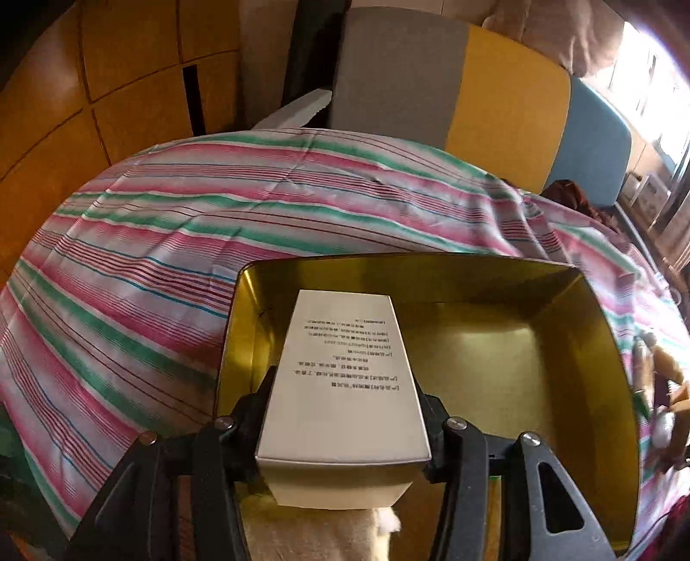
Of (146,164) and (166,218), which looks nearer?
(166,218)

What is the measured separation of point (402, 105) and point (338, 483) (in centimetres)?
86.1

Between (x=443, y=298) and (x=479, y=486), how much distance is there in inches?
6.11

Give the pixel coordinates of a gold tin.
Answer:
(604, 345)

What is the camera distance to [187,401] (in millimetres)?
145

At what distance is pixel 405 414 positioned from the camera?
0.251ft

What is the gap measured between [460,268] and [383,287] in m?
0.055

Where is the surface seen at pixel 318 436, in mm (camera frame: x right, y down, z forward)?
(-6, 38, 69)

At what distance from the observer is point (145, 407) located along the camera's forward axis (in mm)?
137

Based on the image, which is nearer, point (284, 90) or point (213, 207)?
point (213, 207)

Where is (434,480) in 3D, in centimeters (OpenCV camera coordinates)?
(2.9, 5.5, 6.4)

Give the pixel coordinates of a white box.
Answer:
(345, 341)

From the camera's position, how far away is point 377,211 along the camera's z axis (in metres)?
0.252

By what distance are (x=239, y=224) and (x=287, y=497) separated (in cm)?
22.9

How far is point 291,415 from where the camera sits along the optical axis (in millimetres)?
74

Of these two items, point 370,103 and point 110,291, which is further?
point 370,103

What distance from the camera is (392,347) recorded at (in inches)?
4.00

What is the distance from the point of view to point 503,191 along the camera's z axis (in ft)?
0.936

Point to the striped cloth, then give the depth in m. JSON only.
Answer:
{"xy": [173, 281], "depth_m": 0.196}

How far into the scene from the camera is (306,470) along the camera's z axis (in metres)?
0.062
